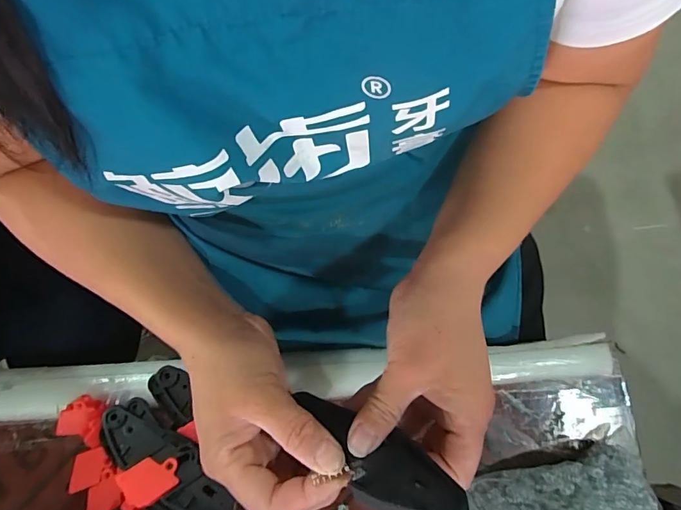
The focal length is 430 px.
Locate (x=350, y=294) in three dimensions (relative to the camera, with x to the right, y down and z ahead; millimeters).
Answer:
(11, 38, 423)

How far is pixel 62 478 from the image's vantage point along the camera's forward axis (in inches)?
16.35

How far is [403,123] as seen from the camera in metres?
0.213

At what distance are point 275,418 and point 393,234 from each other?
0.185m

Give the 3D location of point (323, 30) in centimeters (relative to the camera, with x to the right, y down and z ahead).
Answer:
(-0.7, -8.9, 16.7)

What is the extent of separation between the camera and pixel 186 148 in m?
0.184

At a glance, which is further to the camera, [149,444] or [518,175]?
[149,444]

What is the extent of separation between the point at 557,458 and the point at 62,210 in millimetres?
452

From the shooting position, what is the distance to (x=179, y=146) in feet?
0.603

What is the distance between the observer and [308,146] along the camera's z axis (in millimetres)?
228

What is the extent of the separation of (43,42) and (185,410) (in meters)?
0.298

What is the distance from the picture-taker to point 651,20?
21.6 centimetres

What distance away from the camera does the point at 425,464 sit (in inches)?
8.86

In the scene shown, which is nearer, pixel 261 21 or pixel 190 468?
pixel 261 21

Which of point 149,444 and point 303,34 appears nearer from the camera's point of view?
point 303,34

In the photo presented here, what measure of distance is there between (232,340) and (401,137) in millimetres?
152

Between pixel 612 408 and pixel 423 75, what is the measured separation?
1.225ft

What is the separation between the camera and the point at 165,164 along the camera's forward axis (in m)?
0.191

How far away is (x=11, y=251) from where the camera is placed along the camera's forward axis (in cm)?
53.7

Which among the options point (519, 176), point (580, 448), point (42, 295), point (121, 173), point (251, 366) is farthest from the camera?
point (42, 295)

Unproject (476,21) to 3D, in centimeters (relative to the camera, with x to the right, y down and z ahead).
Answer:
(5.4, -9.3, 16.6)

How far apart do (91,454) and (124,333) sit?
0.957 ft

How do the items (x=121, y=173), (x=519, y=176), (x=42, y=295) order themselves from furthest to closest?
1. (x=42, y=295)
2. (x=519, y=176)
3. (x=121, y=173)
